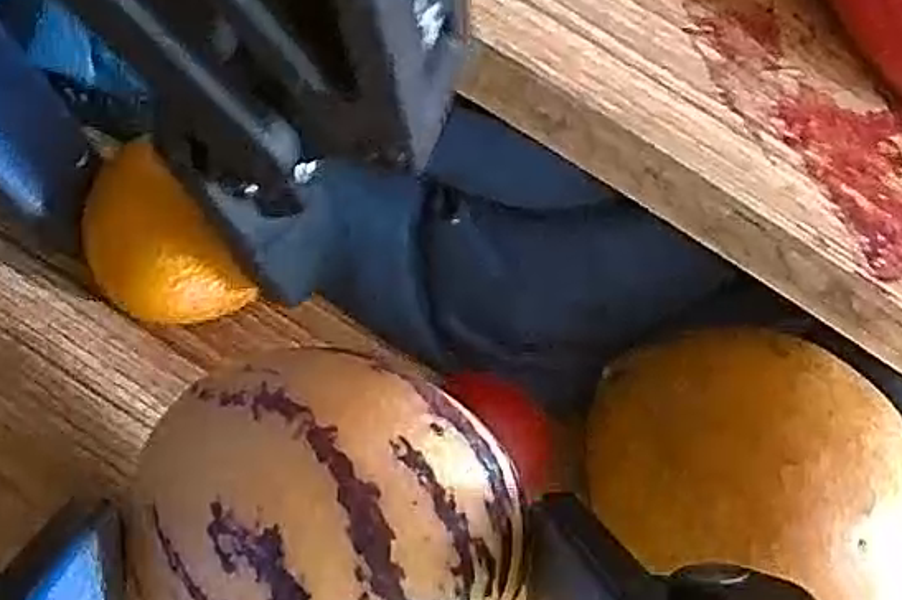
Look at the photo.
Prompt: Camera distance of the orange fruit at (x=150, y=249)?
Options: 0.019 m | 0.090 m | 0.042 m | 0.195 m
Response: 0.195 m

